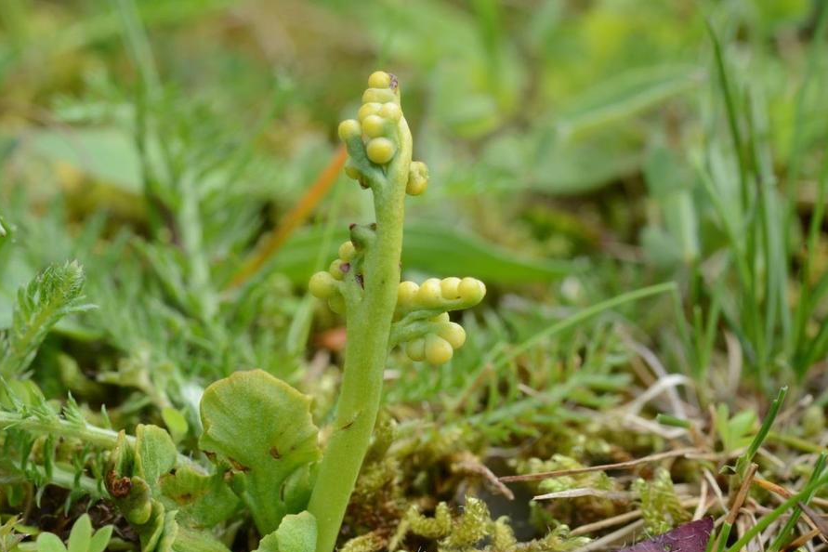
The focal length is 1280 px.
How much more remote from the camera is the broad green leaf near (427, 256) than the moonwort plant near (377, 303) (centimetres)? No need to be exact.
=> 4 cm, approximately.
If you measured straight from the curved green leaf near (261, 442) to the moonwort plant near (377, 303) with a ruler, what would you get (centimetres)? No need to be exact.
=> About 1 cm.
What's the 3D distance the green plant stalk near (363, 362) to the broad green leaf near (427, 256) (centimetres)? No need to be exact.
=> approx 4 cm
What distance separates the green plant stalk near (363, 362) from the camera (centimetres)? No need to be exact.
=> Roughly 7 cm from the viewpoint.
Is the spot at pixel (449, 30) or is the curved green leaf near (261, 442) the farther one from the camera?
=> Looks like the spot at pixel (449, 30).
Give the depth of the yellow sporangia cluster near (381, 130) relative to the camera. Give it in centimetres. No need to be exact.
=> The yellow sporangia cluster near (381, 130) sits about 7 cm away.
